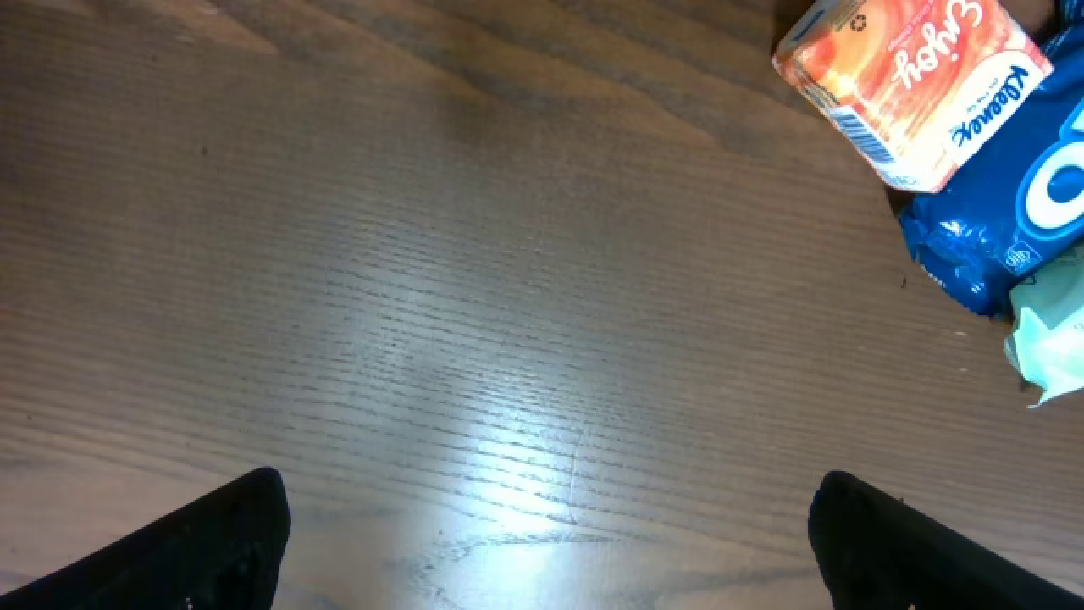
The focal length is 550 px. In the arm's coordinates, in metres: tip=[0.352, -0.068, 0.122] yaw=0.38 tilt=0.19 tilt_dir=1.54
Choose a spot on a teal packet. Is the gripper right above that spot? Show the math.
Teal packet: pixel (1044, 346)
Where the gripper would land: (519, 297)
Gap right in the picture ≈ 0.190 m
Gap up in the picture ≈ -0.010 m
Picture right, in the arm's axes = (cos(yaw), sin(yaw)) = (cos(0.38), sin(0.38)) = (0.929, 0.371)
Picture up, in the arm's axes = (-sin(yaw), cos(yaw)) = (-0.371, 0.929)
Move = gap right * picture right + gap up * picture up = 0.190 * (0.929, 0.371) + (-0.010) * (-0.371, 0.929) = (0.180, 0.061) m
Goal = tip + move = (0.352, -0.068) + (0.180, 0.061) = (0.532, -0.007) m
Length of the move = sqrt(0.180^2 + 0.061^2) = 0.190 m
Lined up (within 0.02 m)? 0.190 >= 0.02, so no
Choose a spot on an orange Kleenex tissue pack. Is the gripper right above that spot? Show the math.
Orange Kleenex tissue pack: pixel (917, 70)
Where the gripper would land: (519, 297)
Gap right in the picture ≈ 0.125 m
Gap up in the picture ≈ 0.083 m
Picture right, in the arm's axes = (cos(yaw), sin(yaw)) = (cos(0.38), sin(0.38)) = (0.929, 0.371)
Picture up, in the arm's axes = (-sin(yaw), cos(yaw)) = (-0.371, 0.929)
Move = gap right * picture right + gap up * picture up = 0.125 * (0.929, 0.371) + 0.083 * (-0.371, 0.929) = (0.085, 0.123) m
Goal = tip + move = (0.352, -0.068) + (0.085, 0.123) = (0.437, 0.055) m
Length of the move = sqrt(0.085^2 + 0.123^2) = 0.150 m
Lined up (within 0.02 m)? 0.150 >= 0.02, so no
